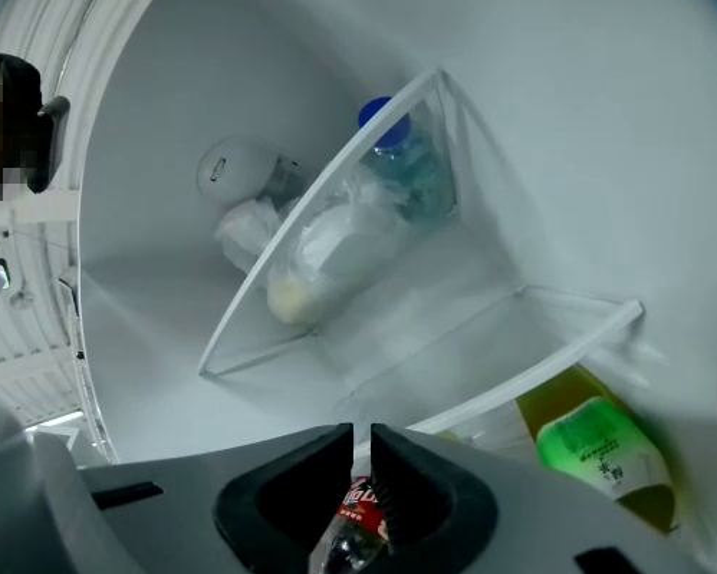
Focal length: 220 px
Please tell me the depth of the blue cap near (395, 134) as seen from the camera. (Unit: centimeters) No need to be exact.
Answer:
16 cm.
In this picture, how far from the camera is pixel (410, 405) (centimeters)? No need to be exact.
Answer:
40 cm.
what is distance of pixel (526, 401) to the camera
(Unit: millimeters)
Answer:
211 mm.
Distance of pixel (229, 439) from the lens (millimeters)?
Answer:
224 mm.
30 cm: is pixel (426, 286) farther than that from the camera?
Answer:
Yes.
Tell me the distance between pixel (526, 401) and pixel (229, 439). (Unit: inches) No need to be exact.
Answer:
16 in.
